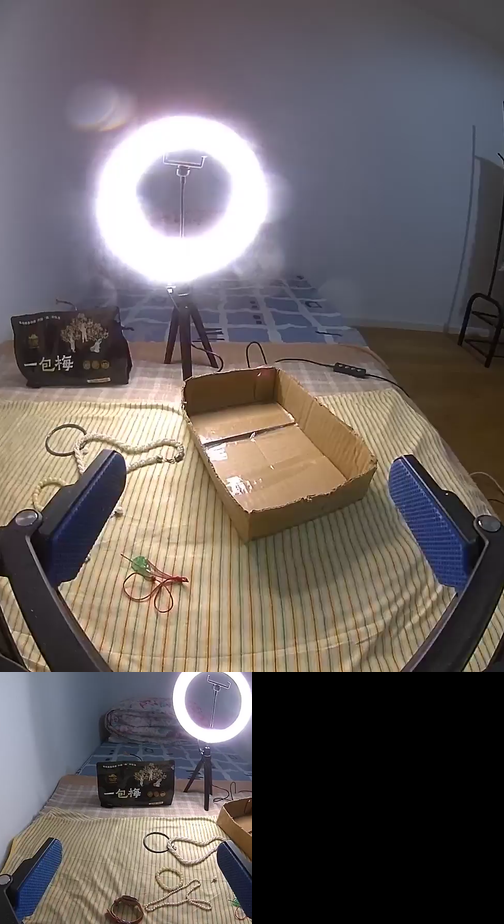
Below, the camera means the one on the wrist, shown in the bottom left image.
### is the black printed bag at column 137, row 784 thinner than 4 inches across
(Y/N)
N

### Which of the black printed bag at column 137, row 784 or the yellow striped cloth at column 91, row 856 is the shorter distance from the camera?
The closer one is the yellow striped cloth.

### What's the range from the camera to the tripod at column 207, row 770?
That's 23.0 inches.

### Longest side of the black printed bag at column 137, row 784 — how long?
That's around 9.4 inches.

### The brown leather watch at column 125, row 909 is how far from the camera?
That's 11.6 inches.

